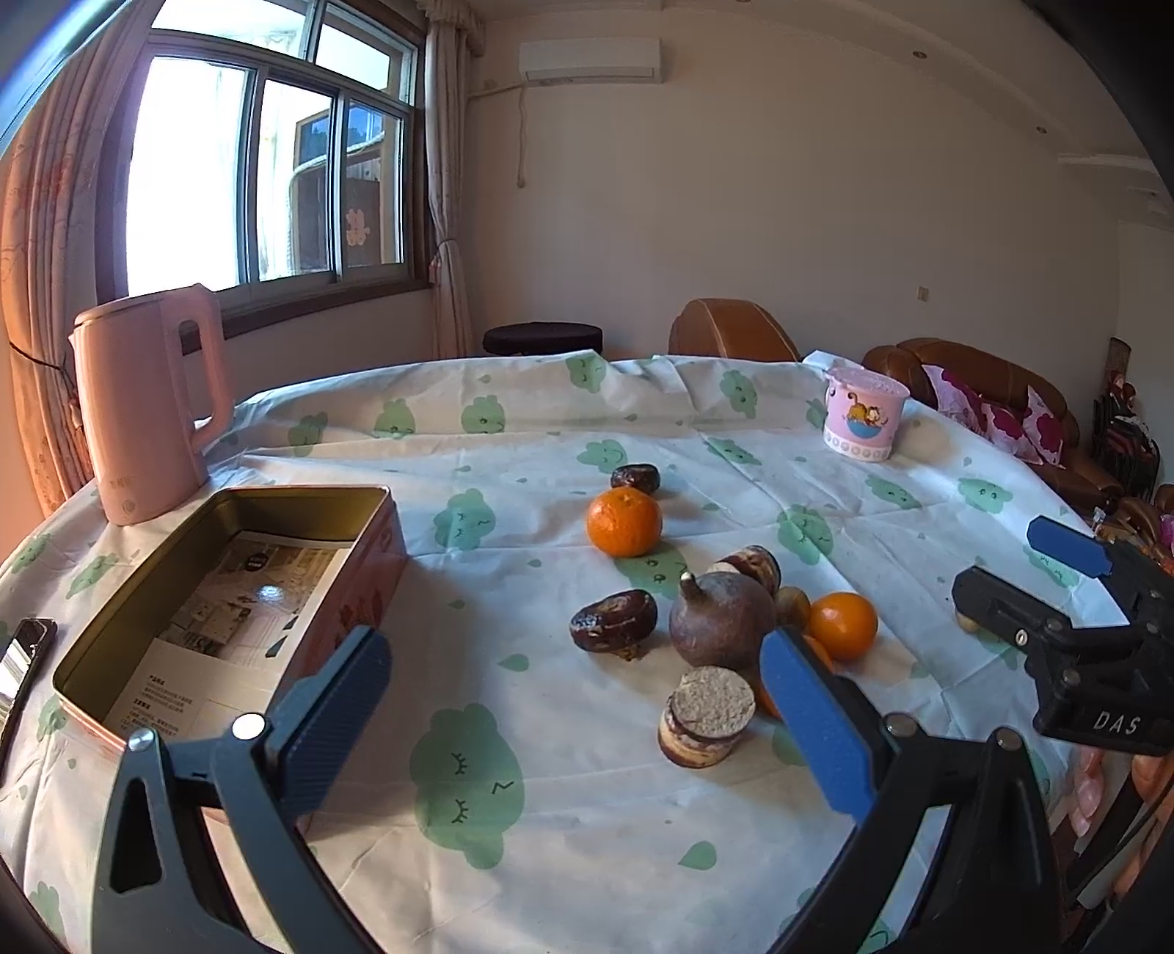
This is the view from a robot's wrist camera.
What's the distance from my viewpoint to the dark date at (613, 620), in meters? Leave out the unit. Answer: 0.191
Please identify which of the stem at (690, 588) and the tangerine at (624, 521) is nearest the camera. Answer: stem
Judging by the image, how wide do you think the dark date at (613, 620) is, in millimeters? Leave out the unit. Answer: 37
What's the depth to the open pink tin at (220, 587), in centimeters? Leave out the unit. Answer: 22.3
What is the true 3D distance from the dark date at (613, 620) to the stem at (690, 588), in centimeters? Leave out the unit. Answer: 3.6
